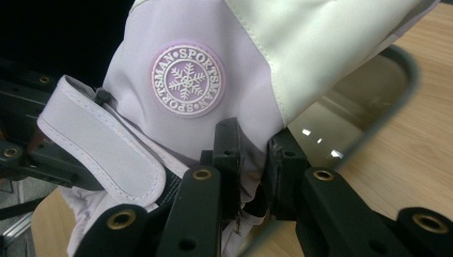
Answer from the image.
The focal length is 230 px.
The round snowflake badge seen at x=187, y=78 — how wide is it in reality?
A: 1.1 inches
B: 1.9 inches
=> A
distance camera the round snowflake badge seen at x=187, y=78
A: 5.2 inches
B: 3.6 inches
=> B
